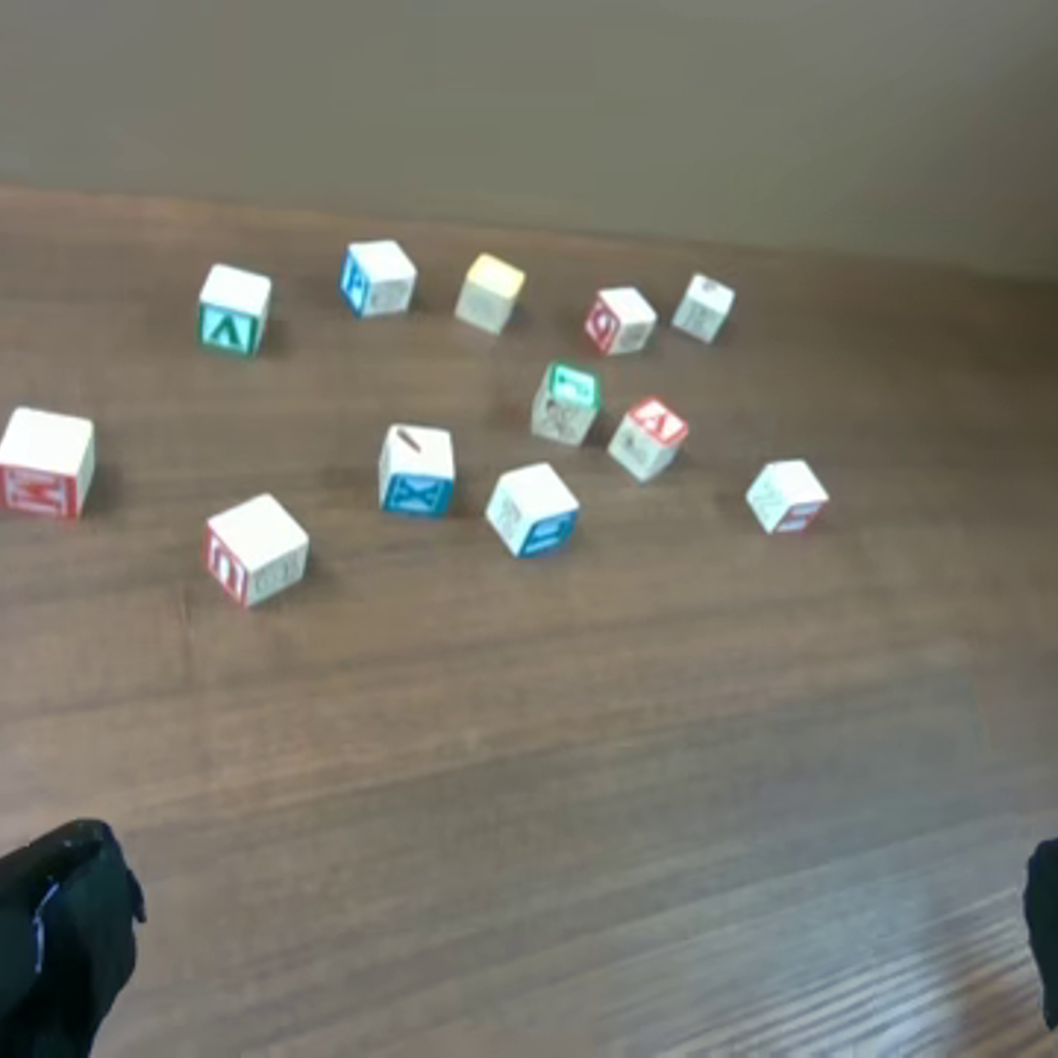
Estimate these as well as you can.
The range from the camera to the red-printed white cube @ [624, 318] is 58.9 cm.
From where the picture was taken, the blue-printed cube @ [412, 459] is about 45.0 cm away.
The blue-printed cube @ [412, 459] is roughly 3.4 cm across.
